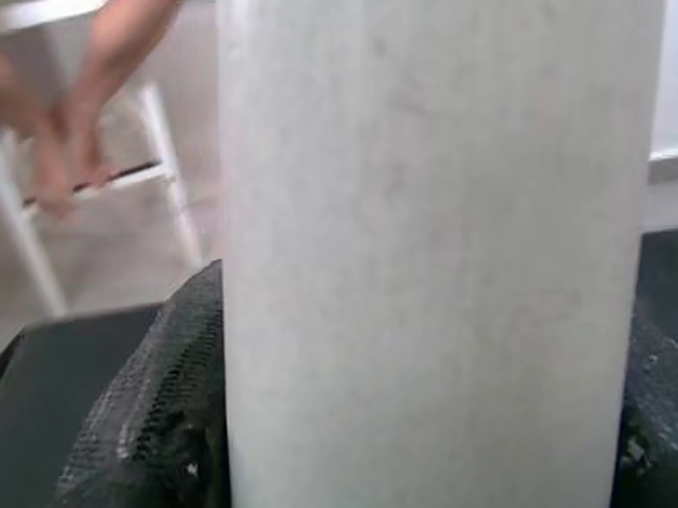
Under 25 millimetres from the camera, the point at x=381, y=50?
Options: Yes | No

No

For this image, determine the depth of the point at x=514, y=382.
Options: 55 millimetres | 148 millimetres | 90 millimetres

55 millimetres

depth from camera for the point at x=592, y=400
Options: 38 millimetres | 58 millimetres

58 millimetres

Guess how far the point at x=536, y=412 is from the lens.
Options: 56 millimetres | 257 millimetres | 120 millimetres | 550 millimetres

56 millimetres

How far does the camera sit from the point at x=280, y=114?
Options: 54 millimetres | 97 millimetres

54 millimetres

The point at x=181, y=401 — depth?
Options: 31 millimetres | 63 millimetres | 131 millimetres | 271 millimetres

63 millimetres

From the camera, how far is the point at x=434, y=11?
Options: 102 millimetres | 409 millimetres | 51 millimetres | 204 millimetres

51 millimetres

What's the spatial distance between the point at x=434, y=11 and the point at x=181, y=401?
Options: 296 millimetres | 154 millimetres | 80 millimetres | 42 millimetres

42 millimetres

